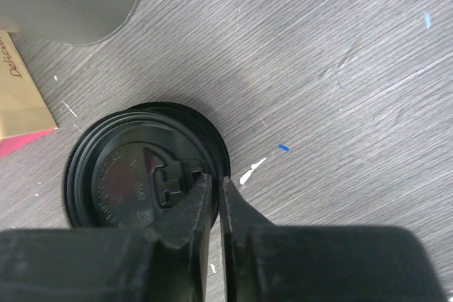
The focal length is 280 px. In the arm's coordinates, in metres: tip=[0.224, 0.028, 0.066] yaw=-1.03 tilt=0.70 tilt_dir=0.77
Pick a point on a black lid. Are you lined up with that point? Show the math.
Black lid: at (144, 152)
Going straight down, the gripper lands at: (220, 175)
Offset right in the picture ≈ -0.046 m
Offset up in the picture ≈ 0.013 m
Picture right, in the arm's axes = (cos(yaw), sin(yaw)) = (cos(-1.03), sin(-1.03)) = (0.515, -0.857)
Picture up, in the arm's axes = (-sin(yaw), cos(yaw)) = (0.857, 0.515)
Move = offset right × picture right + offset up × picture up = -0.046 × (0.515, -0.857) + 0.013 × (0.857, 0.515) = (-0.013, 0.046) m
New position = tip + move = (0.224, 0.028) + (-0.013, 0.046) = (0.211, 0.074) m
Length of the move = √((-0.013)² + 0.046²) = 0.048 m
Lined up (within 0.02 m)? 0.048 ≥ 0.02, so no
